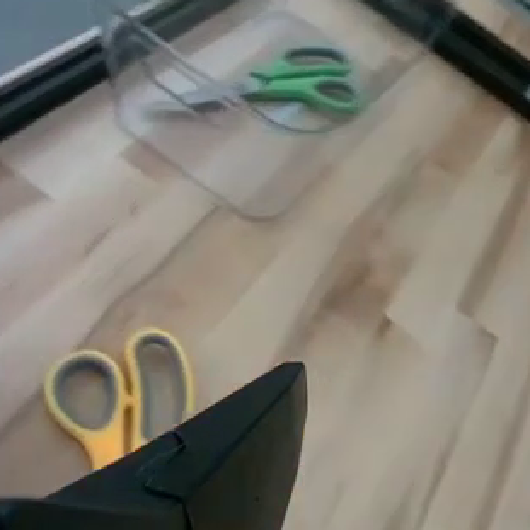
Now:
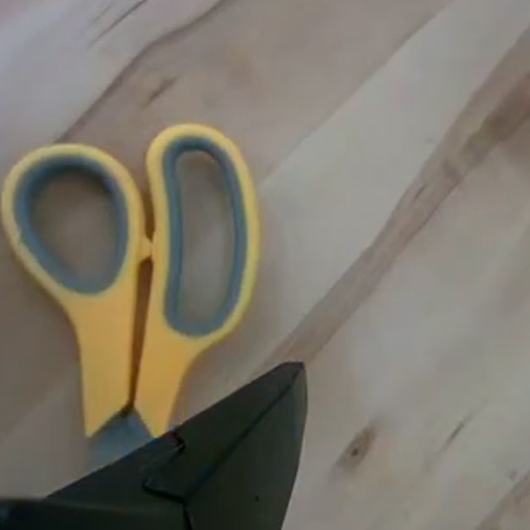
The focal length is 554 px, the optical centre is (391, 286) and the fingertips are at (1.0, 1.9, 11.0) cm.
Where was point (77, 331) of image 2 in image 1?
[90, 453]
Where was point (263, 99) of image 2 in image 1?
[187, 312]
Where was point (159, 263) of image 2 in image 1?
[136, 406]
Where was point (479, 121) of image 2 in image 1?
[317, 302]
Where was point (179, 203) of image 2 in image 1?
[145, 372]
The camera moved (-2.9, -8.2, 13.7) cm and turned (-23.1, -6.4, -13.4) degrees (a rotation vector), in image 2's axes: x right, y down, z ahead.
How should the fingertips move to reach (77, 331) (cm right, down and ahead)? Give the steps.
Same point in image 1: (90, 453)
Lens distortion: small
Corrected for the turn = (90, 453) rotated by (23.1, 6.4, 13.4) degrees = (167, 162)
Disparity in y = 162 - 331 = -169 px
Pixels from centre = 162 - 286 = -124 px
Depth = (focal length * move down - pixels from centre * move ahead) / disparity = (554 * (-8.2) - (-124) * 13.7) / (-169) = (-4542.8 - (-1698.8)) / (-169) = -2844 / (-169) = 16.8 cm
Right of the camera = (x - centre x) * depth / focal length = (77 - 391) * 16.8 / 554 = -9.5 cm
Down from the camera = (y - centre y) * depth / focal length = (331 - 286) * 16.8 / 554 = 1.4 cm
Offset = (right, down, depth) - fingertips = (-9.5, 1.4, 16.8) - (1.0, 1.9, 11.0) = (-10.5, -0.5, 5.8) cm
Between the fingers? no
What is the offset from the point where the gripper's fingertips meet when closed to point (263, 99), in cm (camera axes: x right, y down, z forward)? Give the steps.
Same point in image 1: (187, 312)
Lens distortion: small
Corrected for the turn = (187, 312) rotated by (23.1, 6.4, 13.4) degrees = (268, 40)
Disparity in y = 40 - 99 = -59 px
Pixels from centre = 40 - 286 = -246 px
Depth = (focal length * move down - pixels from centre * move ahead) / disparity = (554 * (-8.2) - (-246) * 13.7) / (-59) = (-4542.8 - (-3370.2)) / (-59) = -1172.6 / (-59) = 19.9 cm
Right of the camera = (x - centre x) * depth / focal length = (263 - 391) * 19.9 / 554 = -4.6 cm
Down from the camera = (y - centre y) * depth / focal length = (99 - 286) * 19.9 / 554 = -6.7 cm
Offset = (right, down, depth) - fingertips = (-4.6, -6.7, 19.9) - (1.0, 1.9, 11.0) = (-5.6, -8.6, 8.9) cm
Between the fingers? no
